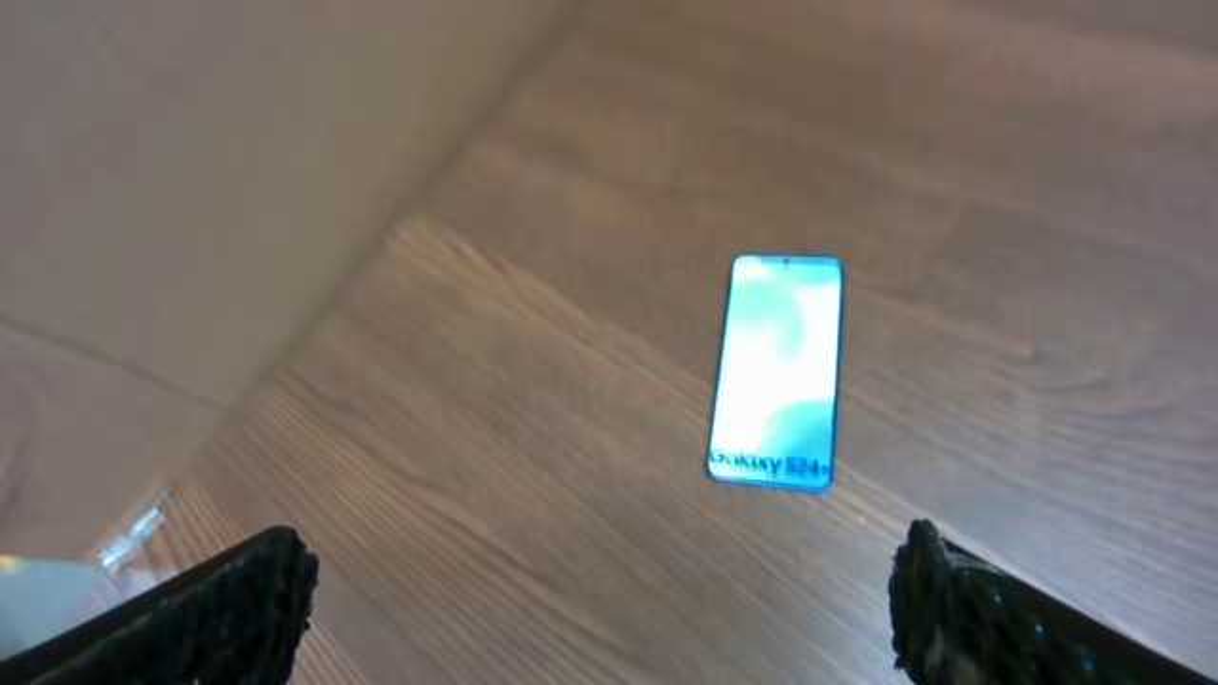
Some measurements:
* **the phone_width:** 74 millimeters.
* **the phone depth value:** 382 millimeters.
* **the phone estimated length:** 158 millimeters.
